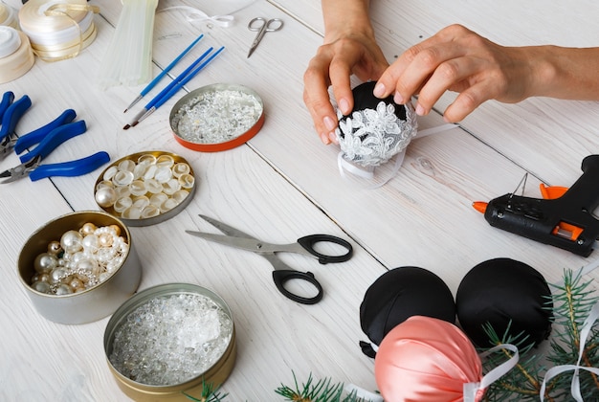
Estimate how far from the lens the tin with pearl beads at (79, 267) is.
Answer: Somewhere near 87.3 cm.
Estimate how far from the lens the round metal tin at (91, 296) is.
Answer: Somewhere near 82.4 cm.
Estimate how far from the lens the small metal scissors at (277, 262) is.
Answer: Somewhere near 86.8 cm.
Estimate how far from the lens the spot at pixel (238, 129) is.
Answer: Somewhere near 100.4 cm.
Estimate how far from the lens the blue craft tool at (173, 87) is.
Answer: Somewhere near 106.2 cm.
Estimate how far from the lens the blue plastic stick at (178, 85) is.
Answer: Somewhere near 106.6 cm.
